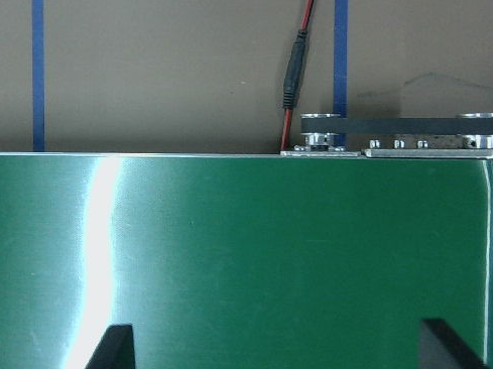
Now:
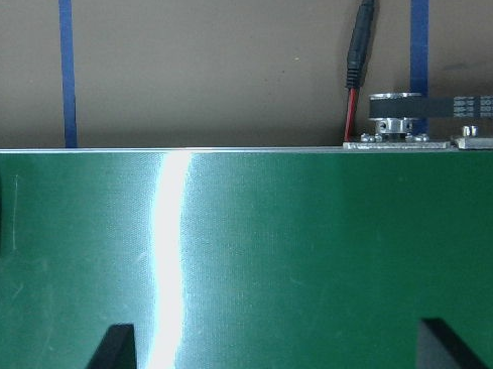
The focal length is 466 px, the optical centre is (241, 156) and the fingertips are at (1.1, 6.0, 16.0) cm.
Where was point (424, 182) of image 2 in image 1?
[341, 183]
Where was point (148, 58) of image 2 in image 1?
[114, 76]
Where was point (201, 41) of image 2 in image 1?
[161, 64]
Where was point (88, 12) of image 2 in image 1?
[59, 33]
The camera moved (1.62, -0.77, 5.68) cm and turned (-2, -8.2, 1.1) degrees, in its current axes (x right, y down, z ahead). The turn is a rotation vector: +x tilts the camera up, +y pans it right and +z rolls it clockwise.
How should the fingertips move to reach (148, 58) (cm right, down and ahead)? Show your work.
Same point in image 1: (114, 76)
Lens distortion: small
Corrected for the turn = (114, 76) rotated by (2, 8.2, -1.1) degrees = (181, 63)
Shift in x = 181 − 148 = 33 px
Pixels from centre = 181 − 241 = -60 px
Depth = (focal length × move right − pixels from centre × move ahead) / shift = (466 × 1.62 − (-60) × 5.68) / 33 = (754.92 − (-340.8)) / 33 = 1095.72 / 33 = 33.2 cm
Right of the camera = (x − centre x) × depth / focal length = (148 − 241) × 33.2 / 466 = -6.6 cm
Down from the camera = (y − centre y) × depth / focal length = (58 − 156) × 33.2 / 466 = -7.0 cm
Offset = (right, down, depth) − fingertips = (-6.6, -7.0, 33.2) − (1.1, 6.0, 16.0) = (-7.7, -13.0, 17.2) cm
If I closed now, would that point be between the fingertips? no
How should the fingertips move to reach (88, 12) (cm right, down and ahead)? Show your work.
Same point in image 1: (59, 33)
Lens distortion: small
Corrected for the turn = (59, 33) rotated by (2, 8.2, -1.1) degrees = (129, 24)
Shift in x = 129 − 88 = 41 px
Pixels from centre = 129 − 241 = -112 px
Depth = (focal length × move right − pixels from centre × move ahead) / shift = (466 × 1.62 − (-112) × 5.68) / 41 = (754.92 − (-636.16)) / 41 = 1391.08 / 41 = 33.9 cm
Right of the camera = (x − centre x) × depth / focal length = (88 − 241) × 33.9 / 466 = -11.1 cm
Down from the camera = (y − centre y) × depth / focal length = (12 − 156) × 33.9 / 466 = -10.5 cm
Offset = (right, down, depth) − fingertips = (-11.1, -10.5, 33.9) − (1.1, 6.0, 16.0) = (-12.2, -16.5, 17.9) cm
If I closed now, would that point be between the fingertips? no
